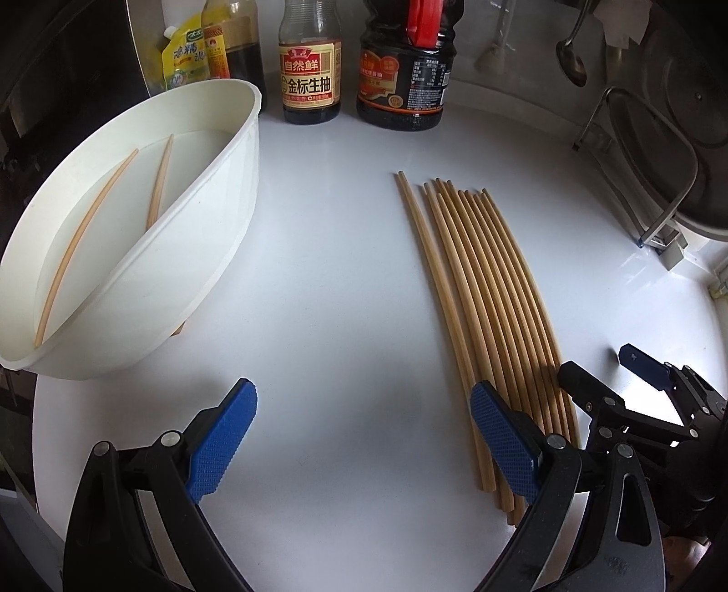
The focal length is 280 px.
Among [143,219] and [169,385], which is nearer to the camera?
[169,385]

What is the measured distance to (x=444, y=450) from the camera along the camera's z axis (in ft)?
0.419

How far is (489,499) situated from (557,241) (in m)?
0.215

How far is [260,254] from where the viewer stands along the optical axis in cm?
17.6

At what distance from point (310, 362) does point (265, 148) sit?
0.725 ft

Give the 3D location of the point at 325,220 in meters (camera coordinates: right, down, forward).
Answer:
(-0.028, -0.060, 0.193)

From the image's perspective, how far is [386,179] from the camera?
21.9 centimetres

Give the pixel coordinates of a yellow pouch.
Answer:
[182,53]

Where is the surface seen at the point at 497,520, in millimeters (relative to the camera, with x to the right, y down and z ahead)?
(74, 120, 107)

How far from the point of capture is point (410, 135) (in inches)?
10.23

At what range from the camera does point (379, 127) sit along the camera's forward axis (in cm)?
26.3

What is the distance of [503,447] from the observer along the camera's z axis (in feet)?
0.256

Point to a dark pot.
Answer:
(683,114)

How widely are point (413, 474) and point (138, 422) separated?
0.164 metres

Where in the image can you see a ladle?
[571, 59]

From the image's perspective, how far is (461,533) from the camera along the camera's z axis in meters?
0.105

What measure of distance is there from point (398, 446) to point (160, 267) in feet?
0.459

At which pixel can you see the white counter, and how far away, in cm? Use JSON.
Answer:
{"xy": [341, 296], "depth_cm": 16.5}

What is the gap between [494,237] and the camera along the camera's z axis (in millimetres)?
193

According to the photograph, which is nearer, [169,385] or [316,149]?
[169,385]

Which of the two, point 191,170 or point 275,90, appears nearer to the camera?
point 191,170
